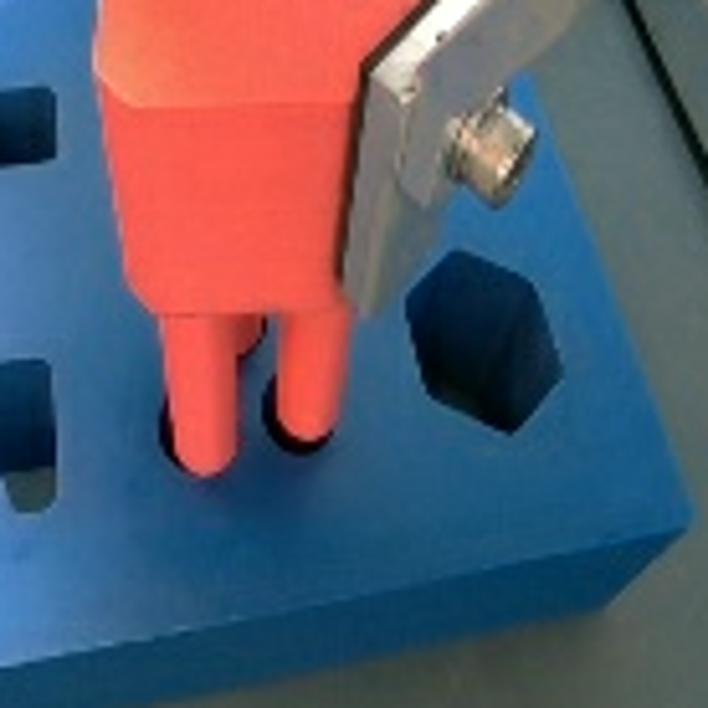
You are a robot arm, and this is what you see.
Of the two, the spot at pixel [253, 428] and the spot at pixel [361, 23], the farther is the spot at pixel [253, 428].
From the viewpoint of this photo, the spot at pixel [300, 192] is five inches away.
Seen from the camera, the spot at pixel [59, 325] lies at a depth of eight inches.
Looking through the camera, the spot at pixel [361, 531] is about eight inches away.
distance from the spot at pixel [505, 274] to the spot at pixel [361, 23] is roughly five inches
